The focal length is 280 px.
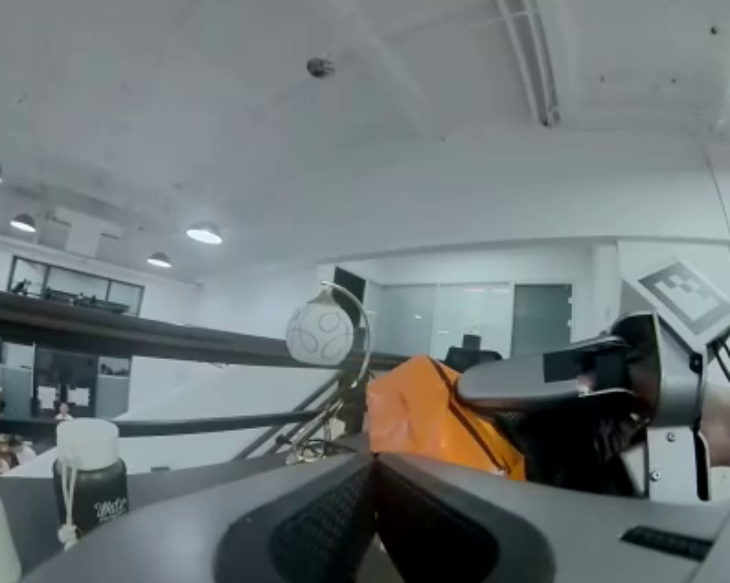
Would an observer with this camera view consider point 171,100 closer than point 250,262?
Yes

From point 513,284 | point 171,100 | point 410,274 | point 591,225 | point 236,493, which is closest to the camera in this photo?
point 236,493

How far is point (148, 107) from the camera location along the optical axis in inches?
79.38

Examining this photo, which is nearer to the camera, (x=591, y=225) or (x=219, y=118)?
(x=591, y=225)

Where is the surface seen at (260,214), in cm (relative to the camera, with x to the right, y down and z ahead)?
(-141.6, -106.4, 363.7)

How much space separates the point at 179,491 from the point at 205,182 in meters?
3.667

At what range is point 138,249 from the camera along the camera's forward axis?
13.066 feet

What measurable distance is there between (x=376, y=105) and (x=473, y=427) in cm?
264.9

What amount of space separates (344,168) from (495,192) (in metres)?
1.630

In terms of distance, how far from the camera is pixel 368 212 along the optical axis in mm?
2673

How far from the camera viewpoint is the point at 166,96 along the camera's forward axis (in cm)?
195.9

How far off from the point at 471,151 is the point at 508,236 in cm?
86.2

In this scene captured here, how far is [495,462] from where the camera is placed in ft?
0.432

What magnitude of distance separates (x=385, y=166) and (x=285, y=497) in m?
2.917

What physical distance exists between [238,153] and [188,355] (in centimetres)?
297.8

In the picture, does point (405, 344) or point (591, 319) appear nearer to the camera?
point (591, 319)

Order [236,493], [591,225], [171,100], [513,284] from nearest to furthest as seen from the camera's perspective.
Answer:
1. [236,493]
2. [591,225]
3. [171,100]
4. [513,284]

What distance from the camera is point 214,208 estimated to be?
11.762ft

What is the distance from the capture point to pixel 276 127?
245.4 cm

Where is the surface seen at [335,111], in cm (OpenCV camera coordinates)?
(-26.3, -161.2, 228.4)

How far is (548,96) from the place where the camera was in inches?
61.98

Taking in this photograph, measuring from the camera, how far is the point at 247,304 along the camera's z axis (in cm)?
406.1

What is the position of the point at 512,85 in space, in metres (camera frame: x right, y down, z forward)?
(1.085, -1.580, 1.726)
